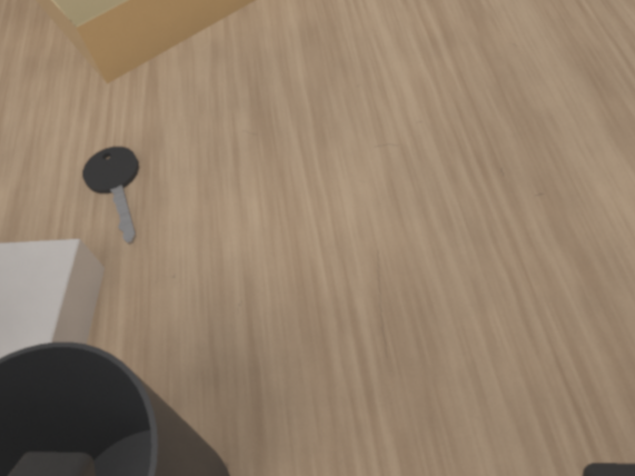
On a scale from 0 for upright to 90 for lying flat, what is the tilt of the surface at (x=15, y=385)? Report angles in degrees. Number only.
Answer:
0
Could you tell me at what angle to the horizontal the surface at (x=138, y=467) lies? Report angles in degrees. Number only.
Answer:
0
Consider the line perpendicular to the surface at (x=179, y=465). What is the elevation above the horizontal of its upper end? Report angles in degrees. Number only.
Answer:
0
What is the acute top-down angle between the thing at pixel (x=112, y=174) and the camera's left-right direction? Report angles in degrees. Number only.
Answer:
77
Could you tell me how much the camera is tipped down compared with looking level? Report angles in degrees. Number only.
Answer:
57
